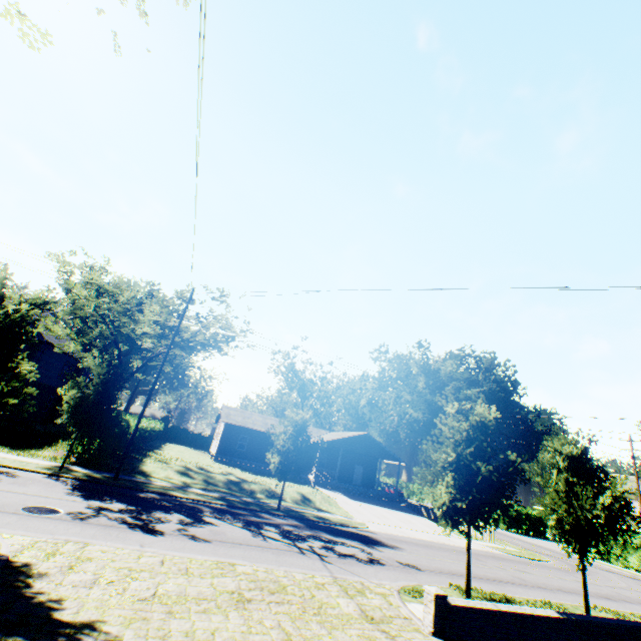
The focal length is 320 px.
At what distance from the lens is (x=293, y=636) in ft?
21.3

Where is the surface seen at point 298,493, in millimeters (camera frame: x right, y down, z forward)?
(-1777, 14260, 26453)

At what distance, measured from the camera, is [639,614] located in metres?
14.7

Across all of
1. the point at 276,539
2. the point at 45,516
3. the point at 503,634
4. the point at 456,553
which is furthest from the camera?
the point at 456,553

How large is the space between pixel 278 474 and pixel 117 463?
38.3 feet

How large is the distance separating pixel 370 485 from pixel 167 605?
37.9 meters

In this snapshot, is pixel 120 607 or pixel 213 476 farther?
pixel 213 476

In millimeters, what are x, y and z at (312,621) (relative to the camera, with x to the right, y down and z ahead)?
(-175, 7006, 7461)

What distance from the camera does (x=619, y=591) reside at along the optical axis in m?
19.5

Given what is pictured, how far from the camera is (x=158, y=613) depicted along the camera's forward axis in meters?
6.33

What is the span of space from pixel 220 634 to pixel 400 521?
25.1 metres

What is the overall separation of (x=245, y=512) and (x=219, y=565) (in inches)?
354

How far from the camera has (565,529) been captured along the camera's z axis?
14.2 meters

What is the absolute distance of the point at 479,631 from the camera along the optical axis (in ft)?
27.9

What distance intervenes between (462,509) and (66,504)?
48.2 feet

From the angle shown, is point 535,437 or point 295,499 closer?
point 295,499

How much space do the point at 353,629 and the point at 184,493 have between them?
14141 millimetres

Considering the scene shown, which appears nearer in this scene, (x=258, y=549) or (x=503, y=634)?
(x=503, y=634)

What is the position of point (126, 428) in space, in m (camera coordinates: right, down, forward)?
(-15.21, 8.45, 25.16)

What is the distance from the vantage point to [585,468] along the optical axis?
14.9 m

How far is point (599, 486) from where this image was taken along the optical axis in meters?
13.6

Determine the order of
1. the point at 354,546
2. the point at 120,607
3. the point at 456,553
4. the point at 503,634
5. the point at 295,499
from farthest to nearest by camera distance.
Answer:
the point at 295,499 > the point at 456,553 > the point at 354,546 > the point at 503,634 > the point at 120,607

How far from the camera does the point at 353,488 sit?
34344mm
